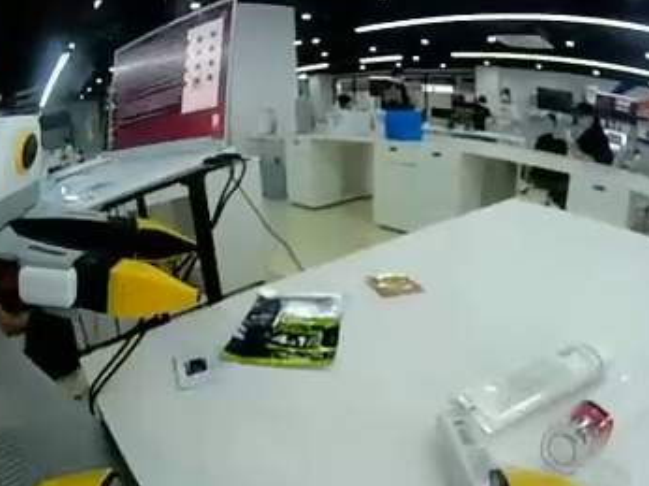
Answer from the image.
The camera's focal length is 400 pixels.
How far is the surface at (216, 57) to the surface at (247, 25) (metres)? 4.55 m
Is the surface at (275, 122) at less than 7 m from the camera? Return a boolean. true
Next, the distance between the surface at (12, 126) and the surface at (249, 79). Answer in metres. 4.76 m
Next: depth of the surface at (378, 146) minus depth of the surface at (571, 453). Answer in metres. 2.86 m
